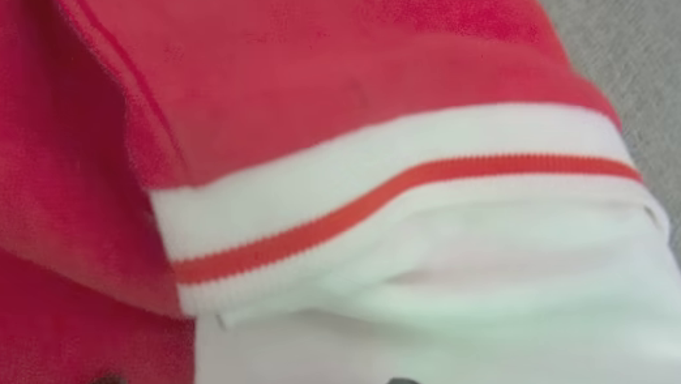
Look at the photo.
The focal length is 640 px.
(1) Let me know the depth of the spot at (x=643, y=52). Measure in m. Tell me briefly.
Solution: The distance between the lens and the spot at (x=643, y=52) is 0.198 m.
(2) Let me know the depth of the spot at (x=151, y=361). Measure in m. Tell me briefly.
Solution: The distance between the lens and the spot at (x=151, y=361) is 0.120 m.
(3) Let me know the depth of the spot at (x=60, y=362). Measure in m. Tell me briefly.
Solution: The distance between the lens and the spot at (x=60, y=362) is 0.112 m.
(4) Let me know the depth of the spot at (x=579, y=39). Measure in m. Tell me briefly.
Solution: The distance between the lens and the spot at (x=579, y=39) is 0.189 m.
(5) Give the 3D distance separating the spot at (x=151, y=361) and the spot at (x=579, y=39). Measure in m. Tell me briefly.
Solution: Between the spot at (x=151, y=361) and the spot at (x=579, y=39), the distance is 0.141 m.
